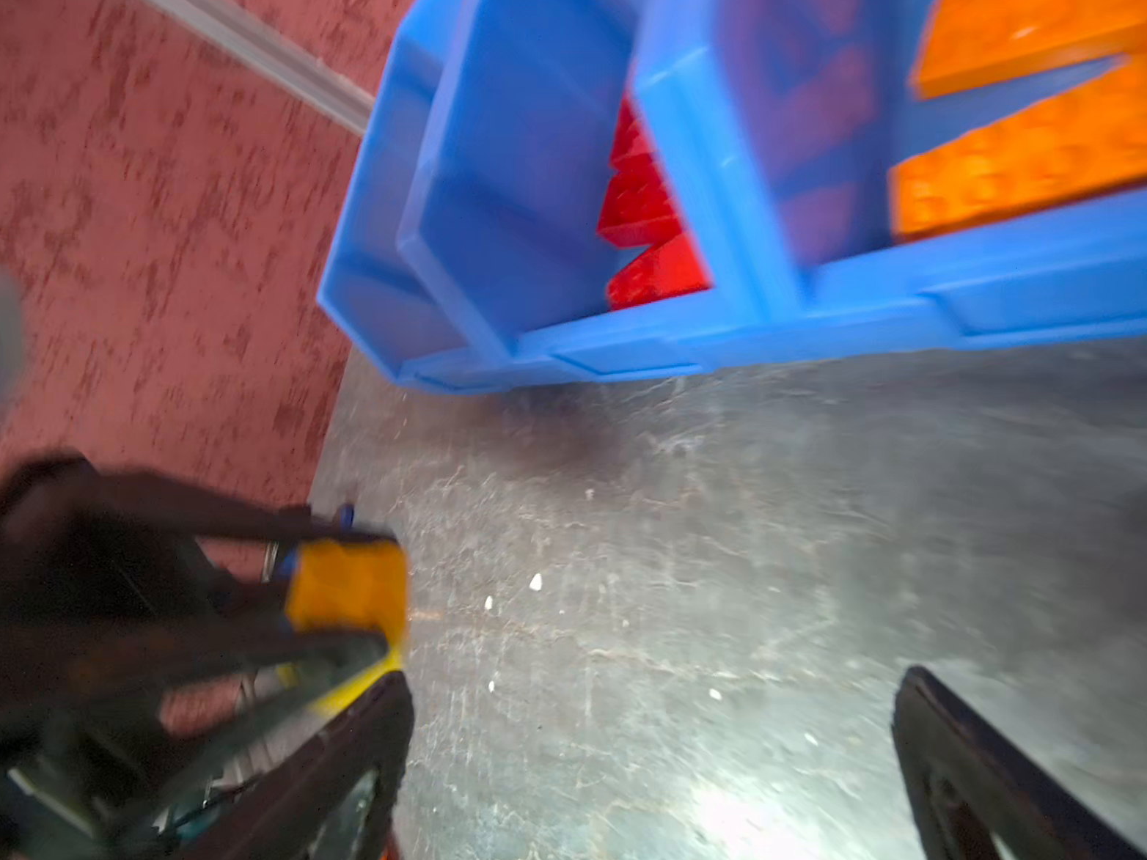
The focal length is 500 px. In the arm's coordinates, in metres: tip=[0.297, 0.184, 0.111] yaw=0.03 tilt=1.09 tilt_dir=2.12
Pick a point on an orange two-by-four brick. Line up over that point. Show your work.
Orange two-by-four brick: pixel (1101, 135)
Going straight down, the gripper lands at: (848, 679)
Offset right in the image ≈ 0.100 m
Offset up in the image ≈ 0.123 m
Image right, in the arm's axes = (cos(yaw), sin(yaw)) = (cos(0.03), sin(0.03)) = (1.000, 0.030)
Image up, in the arm's axes = (-sin(yaw), cos(yaw)) = (-0.030, 1.000)
Move = offset right × image right + offset up × image up = 0.100 × (1.000, 0.030) + 0.123 × (-0.030, 1.000) = (0.096, 0.126) m
Goal = tip + move = (0.297, 0.184) + (0.096, 0.126) = (0.393, 0.310) m
Length of the move = √(0.096² + 0.126²) = 0.158 m
Lined up before moving (within 0.02 m)? 0.158 ≥ 0.02, so no
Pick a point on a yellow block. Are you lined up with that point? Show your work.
Yellow block: pixel (348, 578)
Going straight down, the gripper lands at: (848, 679)
Offset right in the image ≈ -0.102 m
Offset up in the image ≈ 0.029 m
Image right, in the arm's axes = (cos(yaw), sin(yaw)) = (cos(0.03), sin(0.03)) = (1.000, 0.030)
Image up, in the arm's axes = (-sin(yaw), cos(yaw)) = (-0.030, 1.000)
Move = offset right × image right + offset up × image up = -0.102 × (1.000, 0.030) + 0.029 × (-0.030, 1.000) = (-0.103, 0.026) m
Goal = tip + move = (0.297, 0.184) + (-0.103, 0.026) = (0.194, 0.210) m
Length of the move = √((-0.103)² + 0.026²) = 0.106 m
Lined up (within 0.02 m)? 0.106 ≥ 0.02, so no
